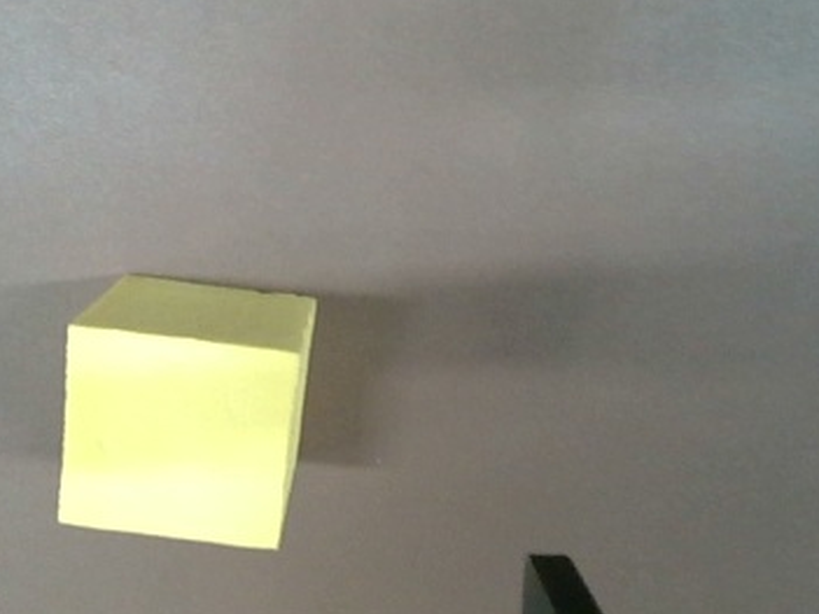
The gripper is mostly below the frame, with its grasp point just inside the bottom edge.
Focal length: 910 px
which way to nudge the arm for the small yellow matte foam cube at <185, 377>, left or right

left

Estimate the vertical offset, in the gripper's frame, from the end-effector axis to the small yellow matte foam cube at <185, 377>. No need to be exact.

up: 0.02 meters

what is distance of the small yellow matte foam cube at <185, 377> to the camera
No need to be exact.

0.25 meters

